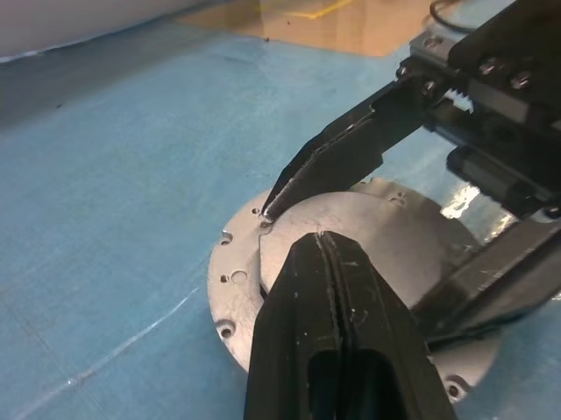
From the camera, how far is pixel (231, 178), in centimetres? About 22.1 centimetres
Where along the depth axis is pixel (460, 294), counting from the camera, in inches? About 3.3 inches
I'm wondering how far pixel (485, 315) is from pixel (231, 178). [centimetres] About 16.7 centimetres
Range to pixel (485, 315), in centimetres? About 8.2 centimetres
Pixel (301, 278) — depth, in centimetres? About 7.1 centimetres
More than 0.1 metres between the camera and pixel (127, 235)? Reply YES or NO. YES
